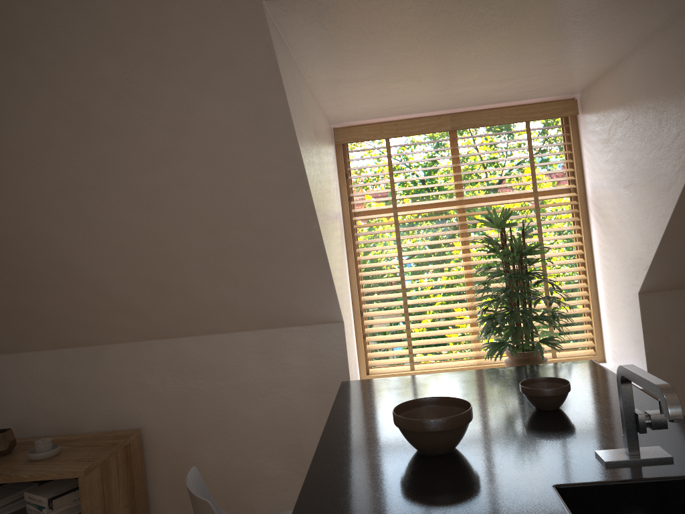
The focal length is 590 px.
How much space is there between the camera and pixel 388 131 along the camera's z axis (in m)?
3.54

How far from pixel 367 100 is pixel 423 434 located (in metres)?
1.96

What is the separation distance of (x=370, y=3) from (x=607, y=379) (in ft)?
4.83

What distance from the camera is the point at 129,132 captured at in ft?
6.76

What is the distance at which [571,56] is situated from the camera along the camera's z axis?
263cm

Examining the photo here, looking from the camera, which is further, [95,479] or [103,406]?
[103,406]

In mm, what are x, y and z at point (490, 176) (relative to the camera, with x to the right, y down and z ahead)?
(908, -340, 3631)

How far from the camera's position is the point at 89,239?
8.15 ft

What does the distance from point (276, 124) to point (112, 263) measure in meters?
1.09

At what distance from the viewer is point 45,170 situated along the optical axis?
86.0 inches

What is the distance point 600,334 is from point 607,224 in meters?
0.71

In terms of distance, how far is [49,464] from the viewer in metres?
2.65

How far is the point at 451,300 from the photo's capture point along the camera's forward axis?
364cm

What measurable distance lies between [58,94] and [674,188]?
234cm

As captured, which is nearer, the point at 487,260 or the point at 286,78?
the point at 286,78

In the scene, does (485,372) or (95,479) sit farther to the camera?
(95,479)

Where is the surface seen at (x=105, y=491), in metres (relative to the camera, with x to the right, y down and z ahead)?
(-1.07, 1.17, 2.68)

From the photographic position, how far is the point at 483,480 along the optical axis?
1.32 meters

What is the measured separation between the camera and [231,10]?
1.72m

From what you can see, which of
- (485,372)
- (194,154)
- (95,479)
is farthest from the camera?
(95,479)

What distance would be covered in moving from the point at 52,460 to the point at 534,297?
7.91ft

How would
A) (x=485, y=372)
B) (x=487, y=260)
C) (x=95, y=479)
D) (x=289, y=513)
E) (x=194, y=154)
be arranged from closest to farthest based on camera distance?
(x=289, y=513)
(x=194, y=154)
(x=485, y=372)
(x=95, y=479)
(x=487, y=260)

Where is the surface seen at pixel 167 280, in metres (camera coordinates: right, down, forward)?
(-0.80, 0.22, 2.72)
